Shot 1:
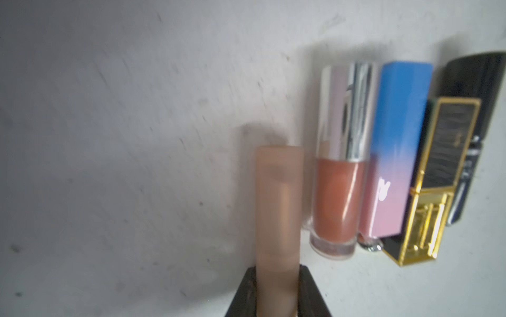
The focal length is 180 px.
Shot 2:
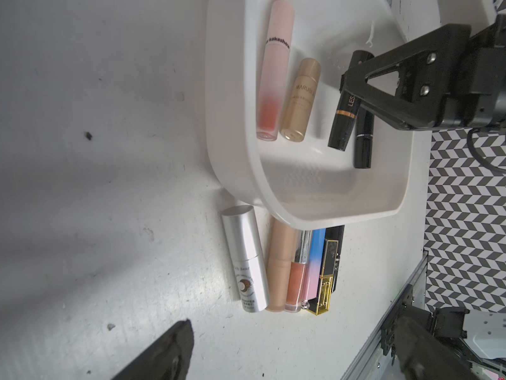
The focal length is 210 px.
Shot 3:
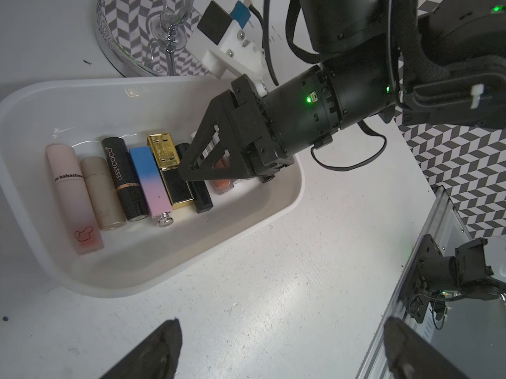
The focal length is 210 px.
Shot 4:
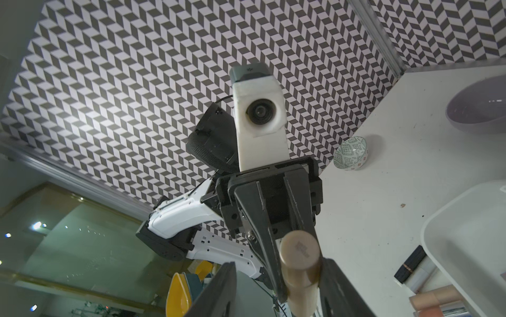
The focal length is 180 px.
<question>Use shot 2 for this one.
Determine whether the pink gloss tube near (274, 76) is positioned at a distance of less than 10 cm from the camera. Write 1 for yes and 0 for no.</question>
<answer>0</answer>
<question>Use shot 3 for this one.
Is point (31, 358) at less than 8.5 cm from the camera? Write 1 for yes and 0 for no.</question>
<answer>0</answer>
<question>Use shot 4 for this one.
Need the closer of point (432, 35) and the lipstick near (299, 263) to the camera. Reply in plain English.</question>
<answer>The lipstick near (299, 263) is nearer.</answer>
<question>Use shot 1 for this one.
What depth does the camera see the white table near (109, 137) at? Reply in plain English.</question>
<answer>Roughly 6.9 cm from the viewpoint.</answer>
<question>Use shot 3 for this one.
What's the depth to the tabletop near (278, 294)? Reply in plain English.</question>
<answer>About 28.1 cm.</answer>
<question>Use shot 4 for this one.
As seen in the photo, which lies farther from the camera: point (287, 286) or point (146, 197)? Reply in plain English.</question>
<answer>Point (146, 197), by depth.</answer>
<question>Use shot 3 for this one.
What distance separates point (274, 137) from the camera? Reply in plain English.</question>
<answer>I'd estimate 19.1 cm.</answer>
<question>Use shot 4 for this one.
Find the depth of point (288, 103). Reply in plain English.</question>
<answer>Close to 63.6 cm.</answer>
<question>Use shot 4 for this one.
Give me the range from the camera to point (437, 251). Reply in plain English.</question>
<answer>Depth: 31.5 cm.</answer>
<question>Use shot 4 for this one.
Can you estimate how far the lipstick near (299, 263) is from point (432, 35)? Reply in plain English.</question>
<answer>They're about 71.9 cm apart.</answer>
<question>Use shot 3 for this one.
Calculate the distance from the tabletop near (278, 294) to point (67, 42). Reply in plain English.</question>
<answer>It's about 37.6 cm.</answer>
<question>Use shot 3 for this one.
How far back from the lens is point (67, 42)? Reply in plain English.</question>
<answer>Estimated at 27.1 cm.</answer>
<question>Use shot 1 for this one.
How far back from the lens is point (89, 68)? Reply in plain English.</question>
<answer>About 6.3 cm from the camera.</answer>
